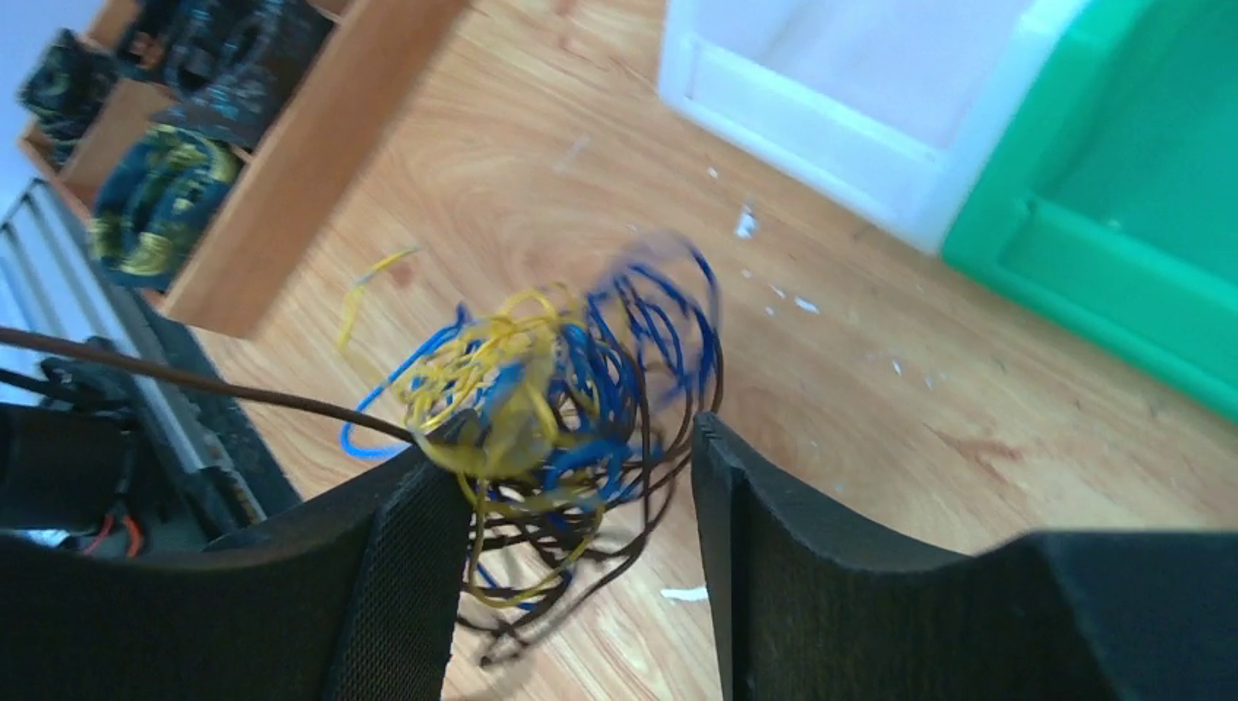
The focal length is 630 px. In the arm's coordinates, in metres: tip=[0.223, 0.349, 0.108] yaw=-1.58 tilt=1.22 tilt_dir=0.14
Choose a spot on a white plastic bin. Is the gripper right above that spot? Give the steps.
White plastic bin: pixel (866, 91)
Going straight down, the gripper lands at: (596, 432)
Error right in the image: about 0.076 m
Error up in the image: about 0.141 m
Image right, in the arm's axes = (cos(yaw), sin(yaw)) = (cos(-1.58), sin(-1.58)) = (-0.009, -1.000)
Image up, in the arm's axes = (-sin(yaw), cos(yaw)) = (1.000, -0.009)
Move = error right * image right + error up * image up = 0.076 * (-0.009, -1.000) + 0.141 * (1.000, -0.009) = (0.140, -0.077) m
Goal = tip + move = (0.223, 0.349) + (0.140, -0.077) = (0.363, 0.272) m
Length of the move = sqrt(0.140^2 + (-0.077)^2) = 0.160 m
Lined up (within 0.02 m)? 0.160 >= 0.02, so no
